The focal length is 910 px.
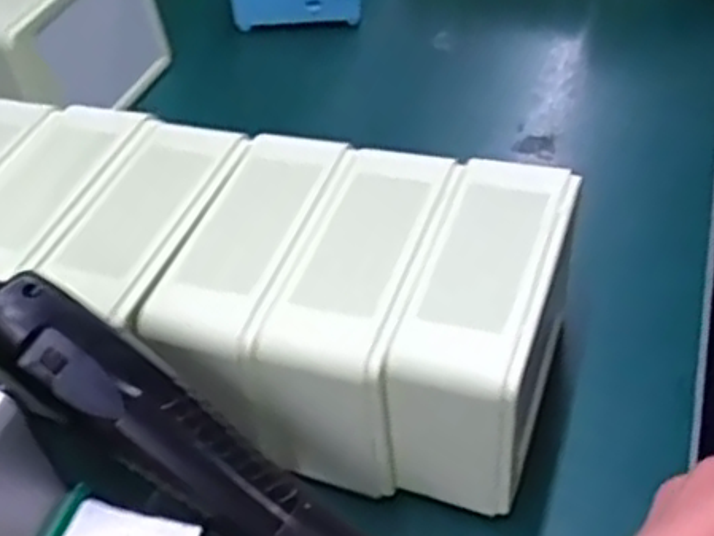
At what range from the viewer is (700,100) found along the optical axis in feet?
2.013

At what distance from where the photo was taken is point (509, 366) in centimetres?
35.7

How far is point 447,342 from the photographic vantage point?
0.361 metres

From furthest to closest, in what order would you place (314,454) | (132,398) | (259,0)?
(259,0), (314,454), (132,398)

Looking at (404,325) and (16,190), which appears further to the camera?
(16,190)

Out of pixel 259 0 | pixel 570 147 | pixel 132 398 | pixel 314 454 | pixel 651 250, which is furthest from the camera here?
pixel 259 0

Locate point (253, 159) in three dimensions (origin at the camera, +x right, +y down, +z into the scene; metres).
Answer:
(-0.051, -0.053, 0.455)

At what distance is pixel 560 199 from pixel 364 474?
15.4 cm

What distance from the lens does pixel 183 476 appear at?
0.337m

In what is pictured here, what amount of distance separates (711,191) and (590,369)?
6.04 inches

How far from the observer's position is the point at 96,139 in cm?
47.1

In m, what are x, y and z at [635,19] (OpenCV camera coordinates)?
(0.206, -0.183, 0.685)

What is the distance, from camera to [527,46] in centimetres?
71.2

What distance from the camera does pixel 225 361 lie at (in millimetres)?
380

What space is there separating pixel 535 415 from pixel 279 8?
15.56 inches

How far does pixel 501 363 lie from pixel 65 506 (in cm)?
17.7

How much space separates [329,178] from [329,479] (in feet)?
0.469

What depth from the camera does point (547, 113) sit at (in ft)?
2.051

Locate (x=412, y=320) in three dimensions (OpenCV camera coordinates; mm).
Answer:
(22, 21, 366)

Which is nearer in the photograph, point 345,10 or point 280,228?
point 280,228

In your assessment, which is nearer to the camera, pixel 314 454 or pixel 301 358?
pixel 301 358

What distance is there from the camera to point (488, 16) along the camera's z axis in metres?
0.732

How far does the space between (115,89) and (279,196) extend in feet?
0.856
